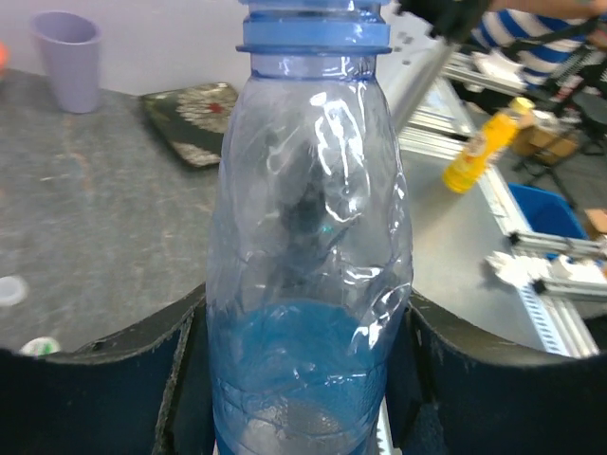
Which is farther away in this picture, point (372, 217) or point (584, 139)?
point (584, 139)
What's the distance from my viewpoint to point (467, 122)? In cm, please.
103.9
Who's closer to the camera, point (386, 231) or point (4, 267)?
point (386, 231)
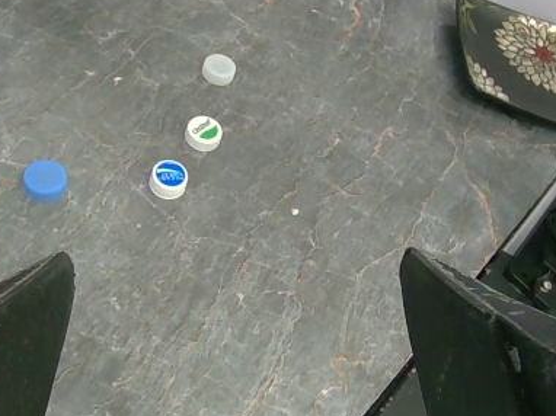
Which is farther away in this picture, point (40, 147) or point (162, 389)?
point (40, 147)
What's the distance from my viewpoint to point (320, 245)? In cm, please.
48.9
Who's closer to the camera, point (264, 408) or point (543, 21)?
point (264, 408)
